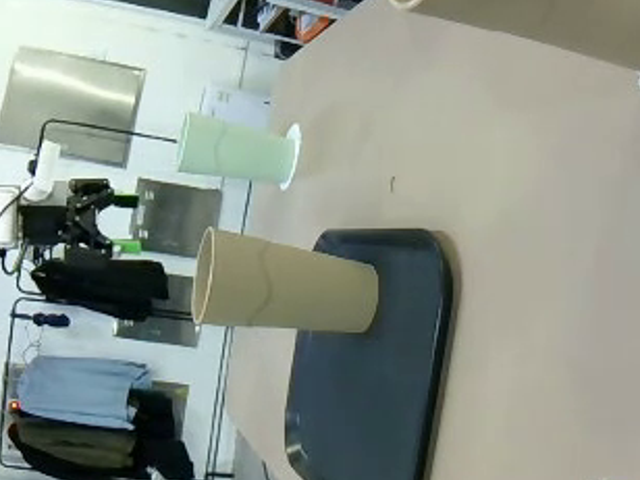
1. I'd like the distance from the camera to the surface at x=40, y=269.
~408 centimetres
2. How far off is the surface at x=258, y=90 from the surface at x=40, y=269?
~170 centimetres
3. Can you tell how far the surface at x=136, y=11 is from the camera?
~444 centimetres
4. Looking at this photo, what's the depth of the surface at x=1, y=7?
~422 centimetres
